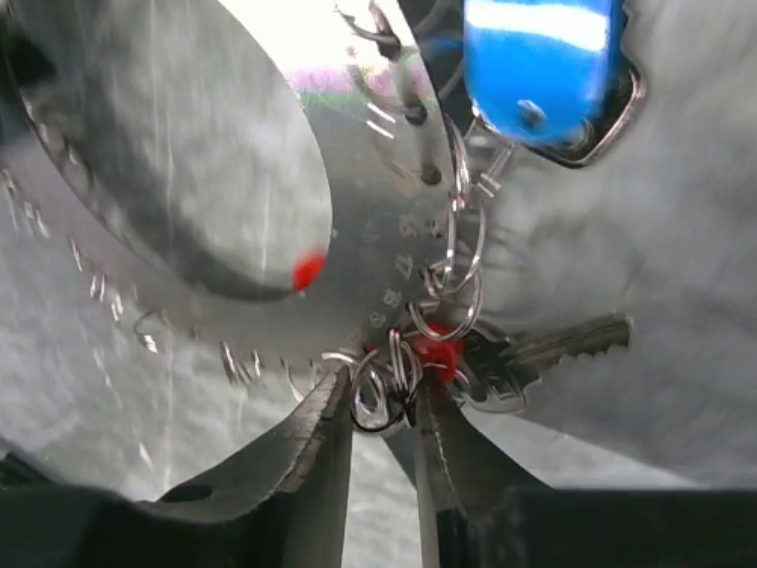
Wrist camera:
### So in this frame, is the blue-tagged key seen at 541,40 off to the right or the left of the gripper?
[a] left [b] right
b

### Camera-relative depth: does the silver key seen at 552,349 move closer or farther to get to the blue-tagged key seen at 541,40?
[a] farther [b] closer
b

### Which direction in the image, down or up, should the silver key seen at 552,349 be moved toward the blue-tagged key seen at 541,40?
[a] down [b] up
b

### In this photo, is the silver key seen at 552,349 on the right or the left side of the gripper?
[a] left [b] right
b

